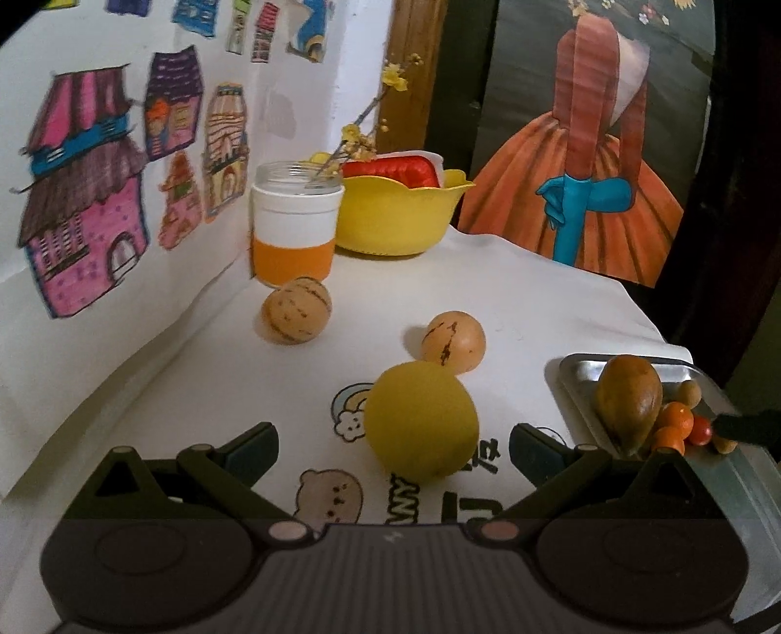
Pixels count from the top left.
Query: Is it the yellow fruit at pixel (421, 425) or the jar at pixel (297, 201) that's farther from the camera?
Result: the jar
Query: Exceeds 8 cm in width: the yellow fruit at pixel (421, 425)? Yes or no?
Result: no
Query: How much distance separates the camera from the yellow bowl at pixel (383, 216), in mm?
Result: 354 mm
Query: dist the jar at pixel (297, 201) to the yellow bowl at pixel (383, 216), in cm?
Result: 11 cm
